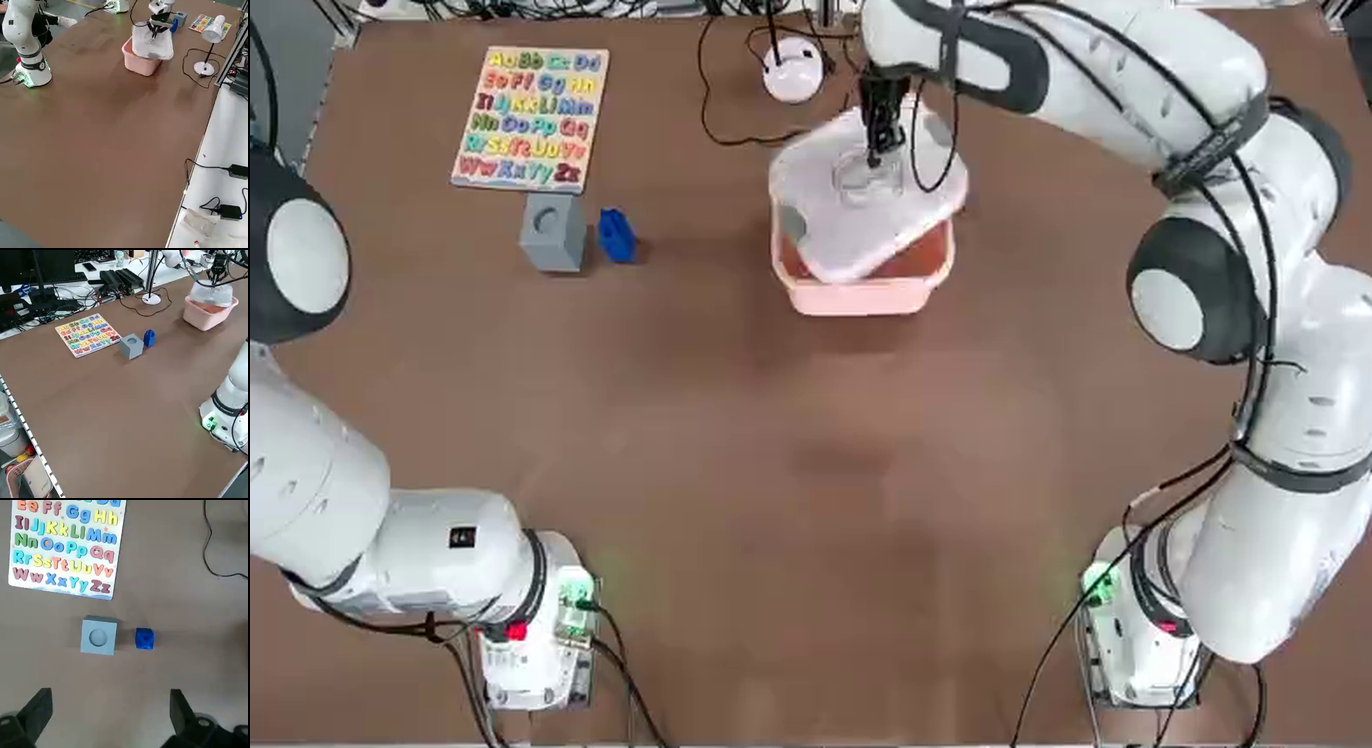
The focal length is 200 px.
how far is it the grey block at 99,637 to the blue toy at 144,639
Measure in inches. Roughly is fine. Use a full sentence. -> The distance from the grey block at 99,637 to the blue toy at 144,639 is 5 inches.
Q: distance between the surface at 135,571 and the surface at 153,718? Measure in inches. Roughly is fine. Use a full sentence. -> The distance of the surface at 135,571 from the surface at 153,718 is about 19 inches.
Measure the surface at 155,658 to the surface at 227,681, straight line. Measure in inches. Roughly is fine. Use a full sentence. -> The distance of the surface at 155,658 from the surface at 227,681 is about 10 inches.
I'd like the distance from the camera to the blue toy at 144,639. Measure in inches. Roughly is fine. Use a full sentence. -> The depth at the blue toy at 144,639 is 21 inches.
